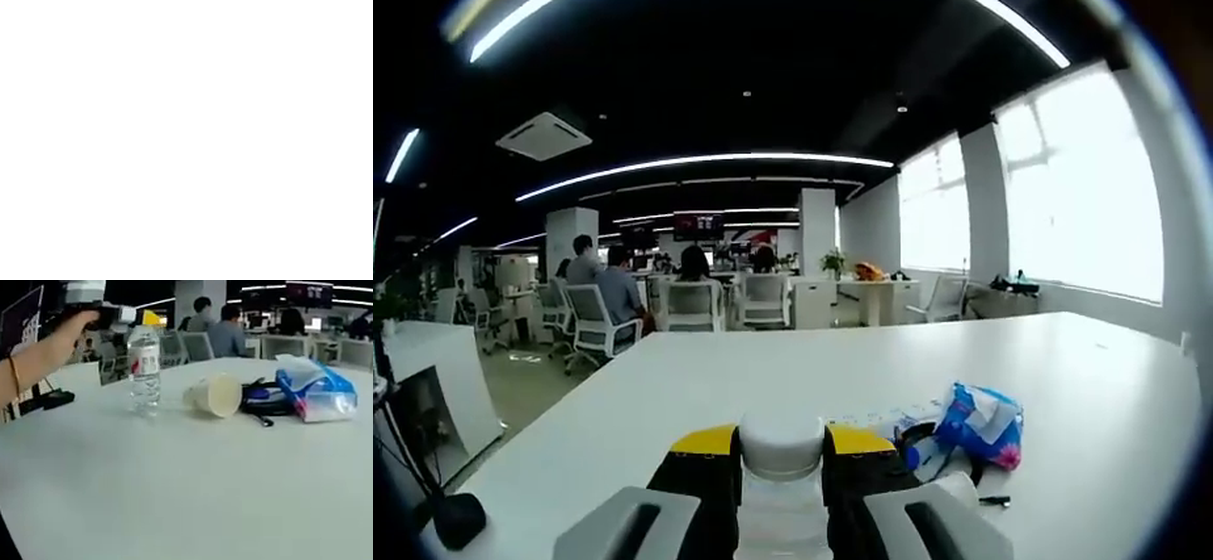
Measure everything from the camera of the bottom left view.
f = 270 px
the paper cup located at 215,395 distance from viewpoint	16.8 in
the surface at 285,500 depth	8.7 in
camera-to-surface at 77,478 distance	12.0 in
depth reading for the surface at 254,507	8.5 in
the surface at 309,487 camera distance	9.2 in
